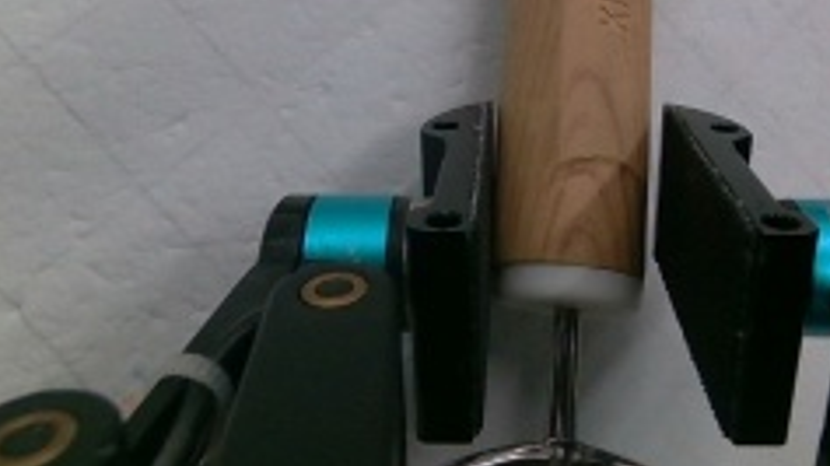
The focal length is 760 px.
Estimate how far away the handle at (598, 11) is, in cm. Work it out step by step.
Actual size: about 1.7 cm
Endpoints: (512, 8), (648, 13)
Apparent size = sqrt((648 - 512)^2 + (13 - 8)^2) = 136 px
Depth = focal length * actual size / apparent size = 760 * 1.7 / 136 = 9.5 cm
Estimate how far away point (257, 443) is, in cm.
4.9
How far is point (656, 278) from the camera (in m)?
0.113
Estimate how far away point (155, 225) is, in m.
0.098
